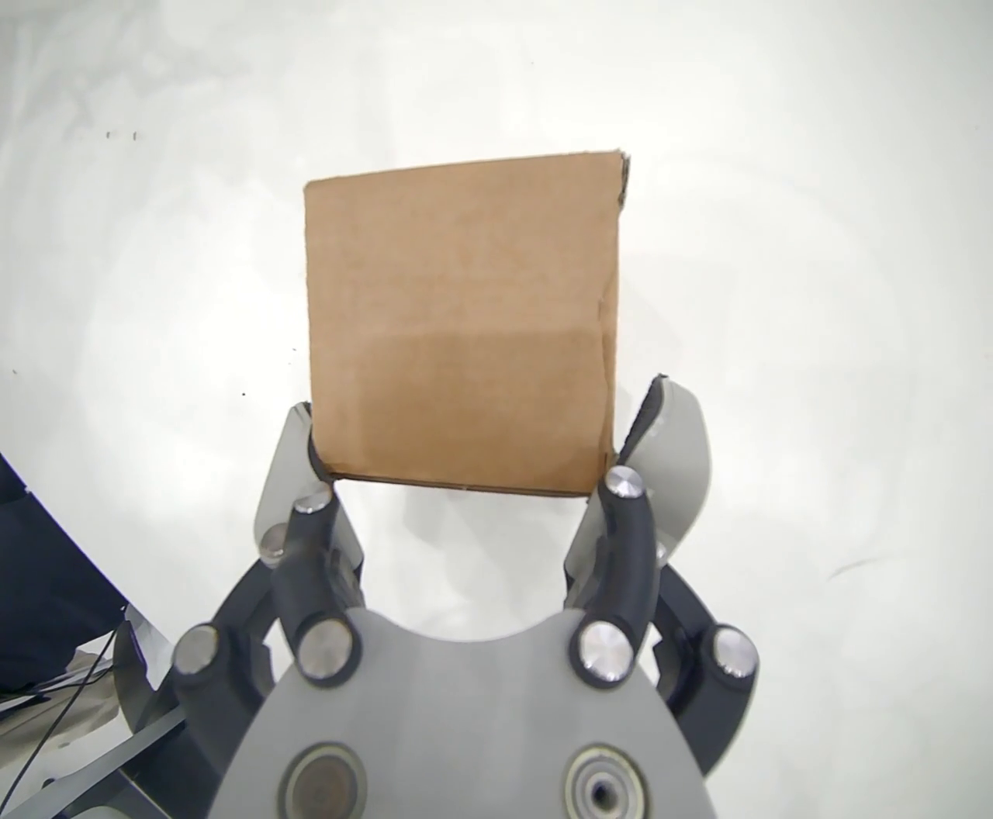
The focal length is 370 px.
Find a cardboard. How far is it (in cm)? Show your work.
Position in the image: (463, 291)
Edges: (466, 164), (466, 487)
Size in pixels = 487 − 164 = 323 px
Real size ≈ 7.9 cm
Distance = focal length × real size ÷ size in pixels = 370 × 7.9 ÷ 323 = 9.0 cm
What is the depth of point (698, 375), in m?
0.157
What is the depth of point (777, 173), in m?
0.145
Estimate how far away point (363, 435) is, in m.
0.097
